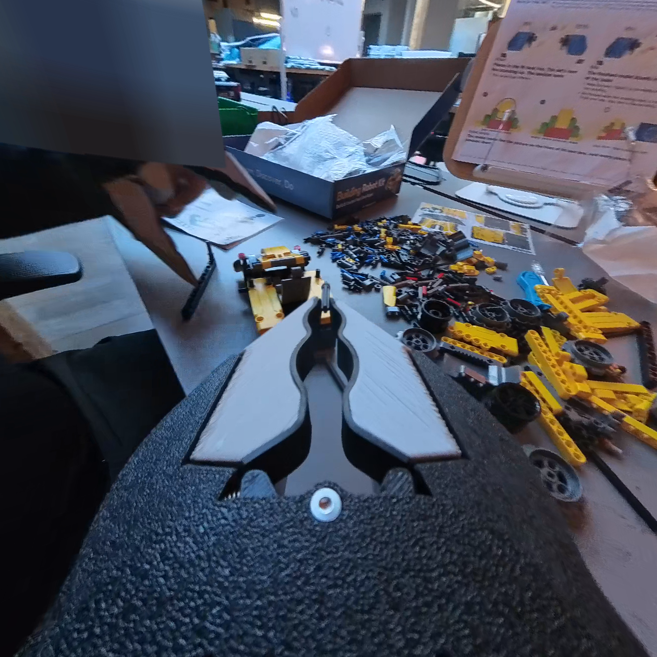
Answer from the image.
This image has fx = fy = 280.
How far into the scene is the spot at pixel <517, 452>, counting from the camera?

About 6.5 centimetres

How far into the scene is the spot at pixel <553, 88>, counting from the camera?

About 42.6 centimetres

How far into the scene is the spot at pixel <161, 210>, counting from the camera?

About 28.2 centimetres

How far into the scene is the spot at pixel <31, 581>, counting from the camera?

About 16.6 centimetres

How far into the scene is the spot at pixel <4, 316>, counting from the camera?

About 82.8 centimetres

How far into the scene is the spot at pixel <189, 320>, counting from the camera?

About 26.5 centimetres

